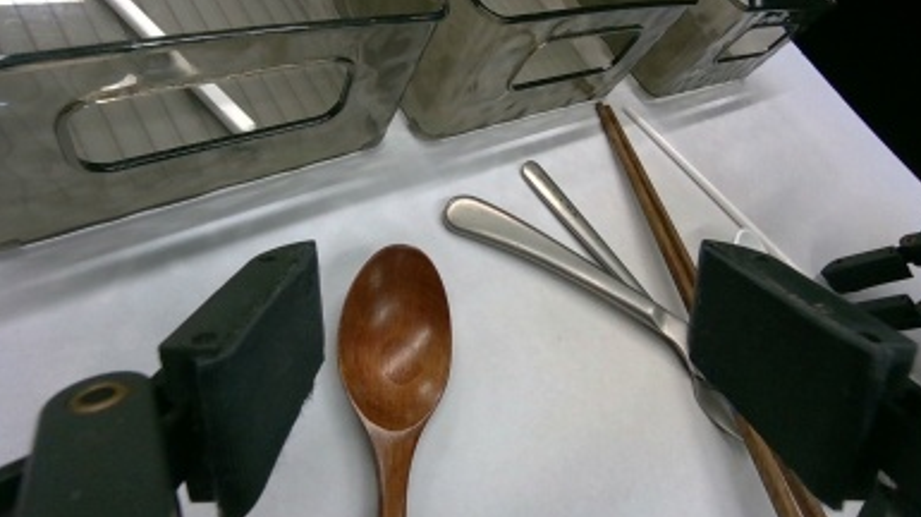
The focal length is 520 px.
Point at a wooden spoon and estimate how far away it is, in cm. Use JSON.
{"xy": [393, 343], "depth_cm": 18.0}
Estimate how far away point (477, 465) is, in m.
0.186
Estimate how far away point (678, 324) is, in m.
0.248
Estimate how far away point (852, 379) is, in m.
0.066
